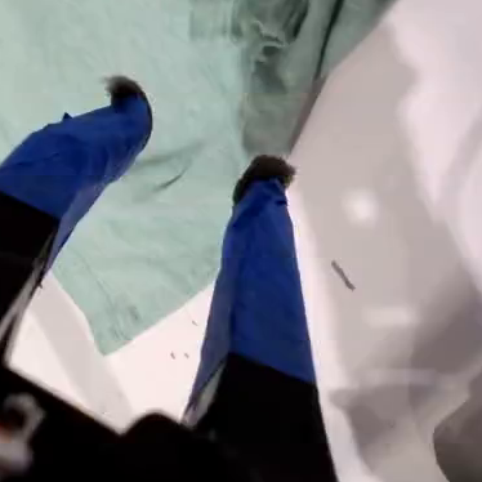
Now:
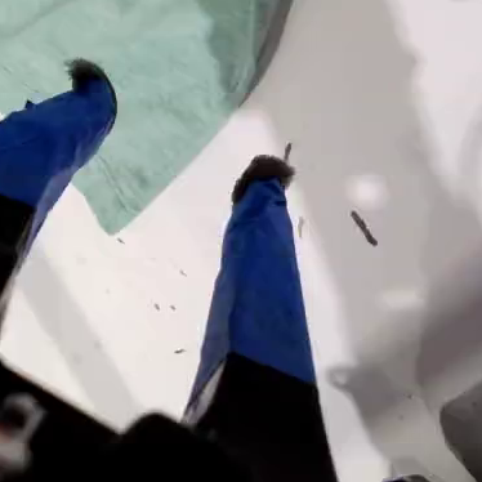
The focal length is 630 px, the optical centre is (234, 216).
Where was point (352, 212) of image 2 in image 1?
[333, 261]
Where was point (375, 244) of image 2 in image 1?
[353, 288]
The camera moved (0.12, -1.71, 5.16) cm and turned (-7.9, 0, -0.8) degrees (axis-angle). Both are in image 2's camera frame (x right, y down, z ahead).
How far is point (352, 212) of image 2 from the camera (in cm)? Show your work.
Same point in image 1: (333, 261)
Lens distortion: small
Corrected for the turn = (333, 261) rotated by (7.9, 0, 0.8) degrees = (333, 175)
Disparity in y = 175 − 212 = -37 px
Pixels from centre = 175 − 216 = -41 px
Depth = (focal length × move down − pixels from centre × move ahead) / disparity = (630 × (-1.71) − (-41) × 5.16) / (-37) = (-1077.3 − (-211.56)) / (-37) = -865.74 / (-37) = 23.4 cm
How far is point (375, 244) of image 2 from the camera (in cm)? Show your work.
Same point in image 1: (353, 288)
Lens distortion: small
Corrected for the turn = (353, 288) rotated by (7.9, 0, 0.8) degrees = (352, 202)
Disparity in y = 202 − 244 = -42 px
Pixels from centre = 202 − 216 = -14 px
Depth = (focal length × move down − pixels from centre × move ahead) / disparity = (630 × (-1.71) − (-14) × 5.16) / (-42) = (-1077.3 − (-72.24)) / (-42) = -1005.06 / (-42) = 23.9 cm
